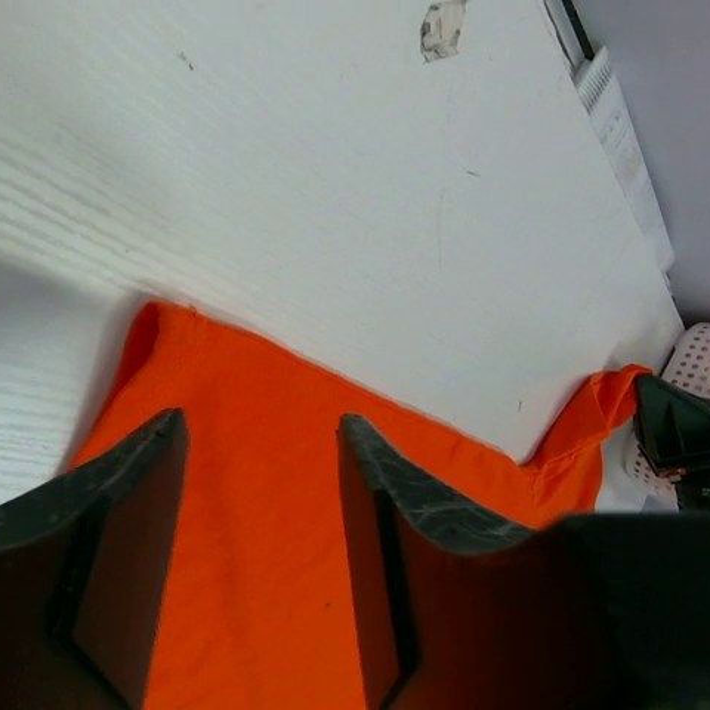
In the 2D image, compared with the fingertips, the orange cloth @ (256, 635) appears lower.
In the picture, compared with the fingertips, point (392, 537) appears lower.
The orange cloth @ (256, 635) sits 18.1 cm from the gripper's fingertips.
